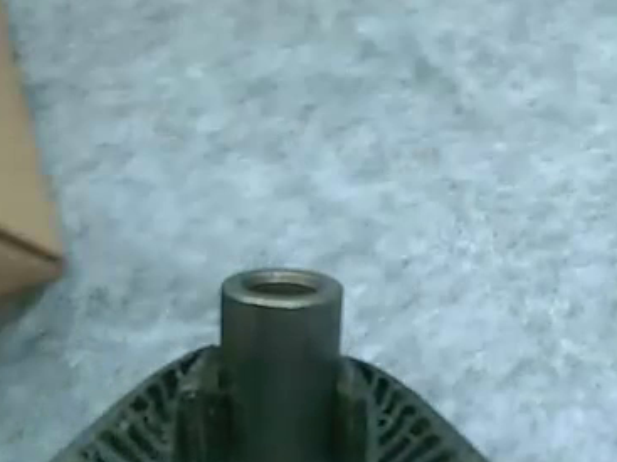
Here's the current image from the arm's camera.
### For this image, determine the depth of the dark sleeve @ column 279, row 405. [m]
The distance between the camera and the dark sleeve @ column 279, row 405 comes out to 0.107 m.

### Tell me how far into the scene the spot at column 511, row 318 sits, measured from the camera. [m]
From the lens, the spot at column 511, row 318 is about 0.160 m away.

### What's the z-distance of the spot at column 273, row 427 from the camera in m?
The depth at the spot at column 273, row 427 is 0.108 m.

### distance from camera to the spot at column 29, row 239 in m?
Relative to the camera, the spot at column 29, row 239 sits at a depth of 0.178 m.

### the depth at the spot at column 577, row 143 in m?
The depth of the spot at column 577, row 143 is 0.167 m.

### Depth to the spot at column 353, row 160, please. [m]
The spot at column 353, row 160 lies at roughly 0.180 m from the camera.

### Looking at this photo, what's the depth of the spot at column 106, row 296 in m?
In this image, the depth of the spot at column 106, row 296 is roughly 0.188 m.

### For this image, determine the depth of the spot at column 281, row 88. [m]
The camera is separated from the spot at column 281, row 88 by 0.191 m.

